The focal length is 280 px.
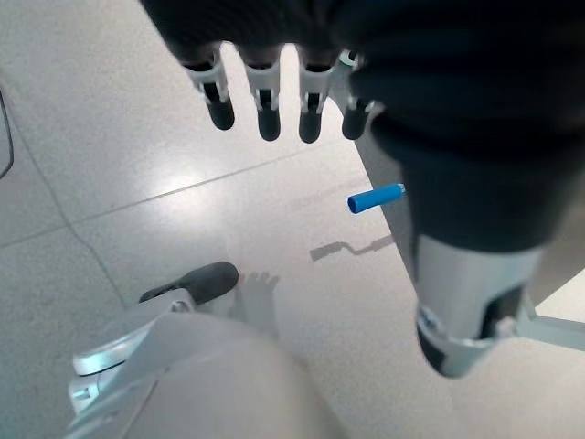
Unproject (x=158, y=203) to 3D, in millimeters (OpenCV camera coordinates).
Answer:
(-283, -65, 582)

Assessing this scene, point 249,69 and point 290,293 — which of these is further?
point 290,293

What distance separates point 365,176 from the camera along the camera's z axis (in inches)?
28.35

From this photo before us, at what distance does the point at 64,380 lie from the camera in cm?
49.3

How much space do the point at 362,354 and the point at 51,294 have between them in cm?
62.8

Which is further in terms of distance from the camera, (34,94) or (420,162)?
(34,94)

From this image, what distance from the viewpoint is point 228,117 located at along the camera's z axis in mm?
171

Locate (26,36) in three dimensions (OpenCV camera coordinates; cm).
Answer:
(-52.9, -38.8, 54.8)

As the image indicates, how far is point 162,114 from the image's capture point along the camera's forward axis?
0.607m

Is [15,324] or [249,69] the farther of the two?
[15,324]

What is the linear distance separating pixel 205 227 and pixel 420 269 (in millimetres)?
560

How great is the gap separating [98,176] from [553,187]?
2.191 feet

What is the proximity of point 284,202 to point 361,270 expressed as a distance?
244 millimetres

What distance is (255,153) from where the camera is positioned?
0.655 meters

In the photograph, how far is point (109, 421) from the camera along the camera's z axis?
0.534 feet

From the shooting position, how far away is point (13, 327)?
485 mm

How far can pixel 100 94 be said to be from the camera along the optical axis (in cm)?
57.0

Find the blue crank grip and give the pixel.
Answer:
[375,198]
